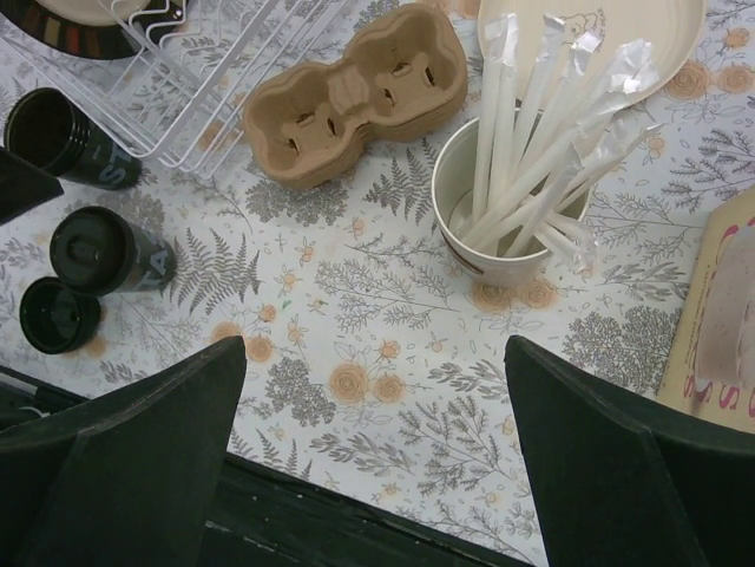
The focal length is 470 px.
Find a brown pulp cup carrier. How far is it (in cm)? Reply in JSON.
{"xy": [396, 83], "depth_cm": 45.9}
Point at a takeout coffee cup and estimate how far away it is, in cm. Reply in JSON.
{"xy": [454, 165], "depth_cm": 36.7}
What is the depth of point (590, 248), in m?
0.247
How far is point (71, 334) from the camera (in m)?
0.538
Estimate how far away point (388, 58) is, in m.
0.446
